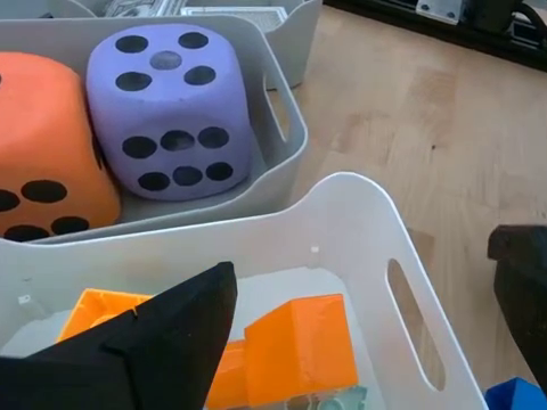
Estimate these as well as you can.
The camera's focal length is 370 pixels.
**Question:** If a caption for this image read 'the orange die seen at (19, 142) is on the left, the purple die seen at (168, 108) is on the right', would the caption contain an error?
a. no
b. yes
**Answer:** a

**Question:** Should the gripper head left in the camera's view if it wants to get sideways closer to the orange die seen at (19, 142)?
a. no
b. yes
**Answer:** b

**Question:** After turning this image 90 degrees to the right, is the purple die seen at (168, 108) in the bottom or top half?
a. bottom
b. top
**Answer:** b

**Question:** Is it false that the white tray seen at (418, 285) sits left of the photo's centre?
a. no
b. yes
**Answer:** b

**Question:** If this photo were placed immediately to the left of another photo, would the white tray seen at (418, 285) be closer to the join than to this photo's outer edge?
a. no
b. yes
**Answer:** b

